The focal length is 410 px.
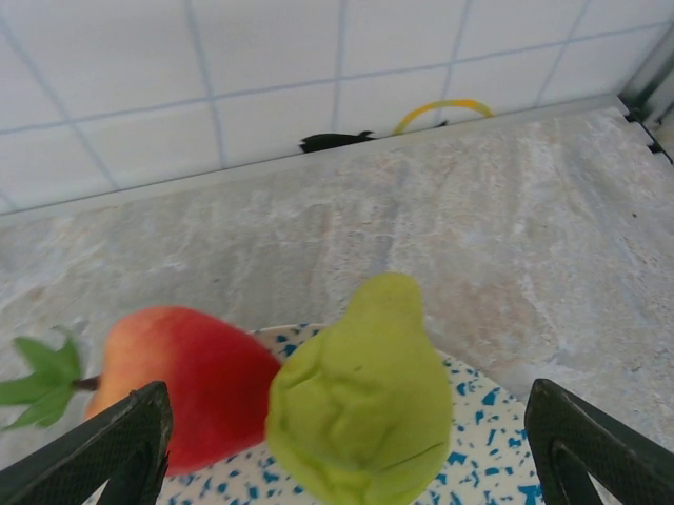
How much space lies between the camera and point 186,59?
200 millimetres

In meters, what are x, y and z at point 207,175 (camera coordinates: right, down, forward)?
(-0.082, -0.048, 0.255)

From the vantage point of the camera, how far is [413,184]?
0.801ft

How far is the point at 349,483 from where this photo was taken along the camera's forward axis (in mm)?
130

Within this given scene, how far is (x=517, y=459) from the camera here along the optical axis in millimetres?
171

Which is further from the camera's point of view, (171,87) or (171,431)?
(171,87)

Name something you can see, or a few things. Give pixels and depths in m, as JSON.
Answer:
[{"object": "green fruit", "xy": [358, 404], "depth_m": 0.120}, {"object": "red fruit", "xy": [184, 384], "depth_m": 0.136}]

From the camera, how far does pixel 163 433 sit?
9.2 cm

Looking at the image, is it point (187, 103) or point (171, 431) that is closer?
point (171, 431)

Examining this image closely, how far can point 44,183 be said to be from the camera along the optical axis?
24.1 centimetres

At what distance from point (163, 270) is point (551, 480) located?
0.193 m

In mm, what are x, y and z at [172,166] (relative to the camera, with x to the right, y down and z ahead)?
(-106, -54, 258)

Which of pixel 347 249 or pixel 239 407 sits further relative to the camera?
pixel 347 249

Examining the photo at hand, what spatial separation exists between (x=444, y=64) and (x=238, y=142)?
0.441 ft

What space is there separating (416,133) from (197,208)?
0.154 meters

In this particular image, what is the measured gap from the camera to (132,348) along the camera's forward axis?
132mm

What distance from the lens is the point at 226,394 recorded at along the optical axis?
0.149 m

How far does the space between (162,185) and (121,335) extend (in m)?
0.142
